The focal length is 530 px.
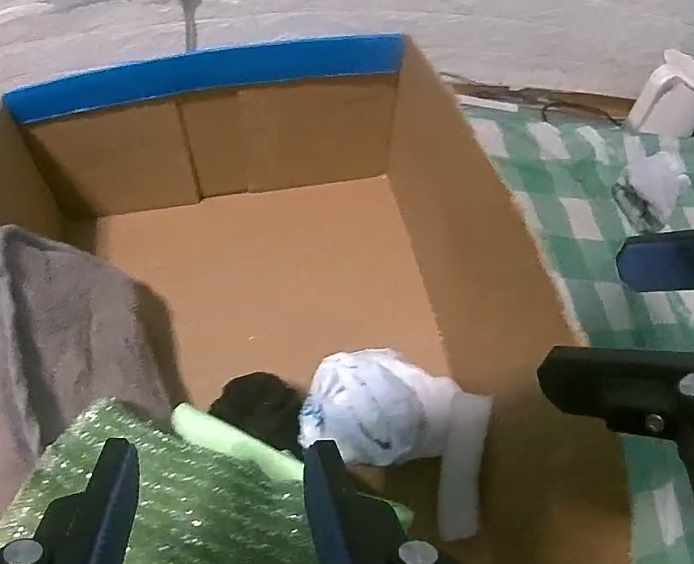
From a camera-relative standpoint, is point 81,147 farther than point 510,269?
Yes

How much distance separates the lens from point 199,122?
0.922 feet

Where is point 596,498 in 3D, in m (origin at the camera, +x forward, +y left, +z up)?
(0.156, -0.089, -0.070)

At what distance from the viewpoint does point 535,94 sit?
1007mm

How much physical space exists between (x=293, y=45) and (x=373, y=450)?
19.6 cm

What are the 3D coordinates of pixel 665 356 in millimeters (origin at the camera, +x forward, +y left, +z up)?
(102, -72, -15)

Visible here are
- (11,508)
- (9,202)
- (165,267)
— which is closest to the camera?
(11,508)

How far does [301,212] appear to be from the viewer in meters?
0.332

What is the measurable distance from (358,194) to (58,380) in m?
0.221

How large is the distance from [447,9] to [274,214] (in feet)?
2.285

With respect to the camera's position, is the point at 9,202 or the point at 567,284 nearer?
the point at 9,202

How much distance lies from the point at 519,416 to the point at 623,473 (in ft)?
0.225

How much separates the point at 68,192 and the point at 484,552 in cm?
31.3

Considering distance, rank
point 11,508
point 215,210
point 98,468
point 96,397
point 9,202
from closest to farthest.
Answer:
point 98,468 → point 11,508 → point 96,397 → point 9,202 → point 215,210

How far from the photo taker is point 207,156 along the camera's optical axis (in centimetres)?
30.4

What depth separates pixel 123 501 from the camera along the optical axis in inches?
3.50

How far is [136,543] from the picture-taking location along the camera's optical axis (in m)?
0.151

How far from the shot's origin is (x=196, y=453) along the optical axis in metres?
0.186

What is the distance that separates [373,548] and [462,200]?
187 mm

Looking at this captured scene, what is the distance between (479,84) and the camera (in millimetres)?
977

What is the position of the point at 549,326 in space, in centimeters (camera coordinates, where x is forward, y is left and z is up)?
(18.4, -7.5, -1.5)

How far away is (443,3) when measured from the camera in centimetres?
81.5

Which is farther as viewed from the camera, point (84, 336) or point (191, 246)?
point (191, 246)
